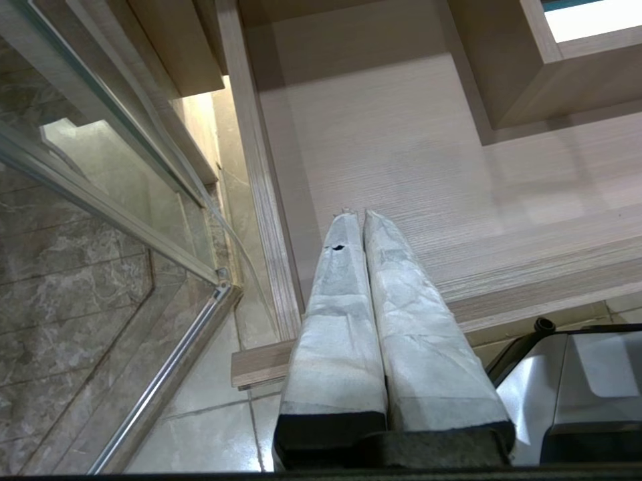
(1) Compute the depth of point x=136, y=19 in camera coordinates. Answer in meters.
Solution: about 0.43 metres
(2) what is distance of point x=275, y=209 to the camera
Answer in meters.
Solution: about 0.33 metres
(3) Which of point x=32, y=148 and point x=144, y=287 is at the front, depth-wise?
Solution: point x=32, y=148
